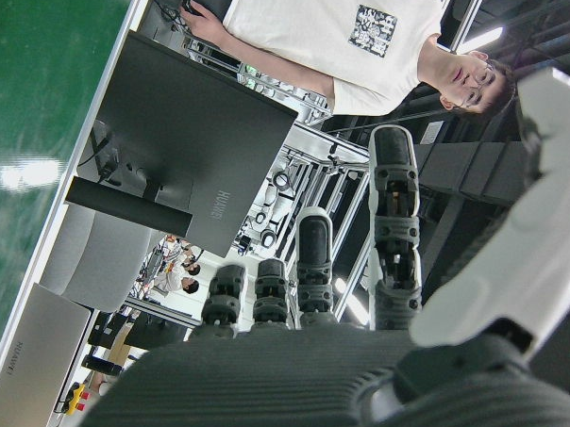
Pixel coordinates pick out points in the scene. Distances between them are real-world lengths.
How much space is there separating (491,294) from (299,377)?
40 mm

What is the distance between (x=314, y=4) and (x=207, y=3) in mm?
298

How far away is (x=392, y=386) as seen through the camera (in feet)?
0.277

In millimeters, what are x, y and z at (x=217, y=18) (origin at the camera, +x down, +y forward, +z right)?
(-547, 1228, -189)

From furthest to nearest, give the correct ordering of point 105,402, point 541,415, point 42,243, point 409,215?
point 42,243
point 409,215
point 105,402
point 541,415

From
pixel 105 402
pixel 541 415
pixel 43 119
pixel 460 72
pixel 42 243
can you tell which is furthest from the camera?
pixel 460 72

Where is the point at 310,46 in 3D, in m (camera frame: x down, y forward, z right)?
(-0.481, 1.264, 0.072)

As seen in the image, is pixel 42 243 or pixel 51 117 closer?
pixel 51 117

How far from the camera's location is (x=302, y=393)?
8.5 centimetres

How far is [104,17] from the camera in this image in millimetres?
220

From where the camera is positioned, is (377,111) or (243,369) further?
(377,111)

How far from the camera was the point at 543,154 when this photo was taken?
8.3cm

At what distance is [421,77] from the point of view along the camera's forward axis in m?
1.378

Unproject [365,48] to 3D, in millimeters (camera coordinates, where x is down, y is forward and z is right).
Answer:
(-481, 1279, 235)

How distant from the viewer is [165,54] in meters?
0.473

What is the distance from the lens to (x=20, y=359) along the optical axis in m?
0.805

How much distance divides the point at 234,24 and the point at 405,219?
3.923 feet

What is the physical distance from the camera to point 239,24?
122.6 centimetres

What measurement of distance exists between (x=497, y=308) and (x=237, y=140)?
48.9cm

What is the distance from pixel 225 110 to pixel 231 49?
84.1cm

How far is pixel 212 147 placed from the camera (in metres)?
0.570

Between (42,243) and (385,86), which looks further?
(385,86)
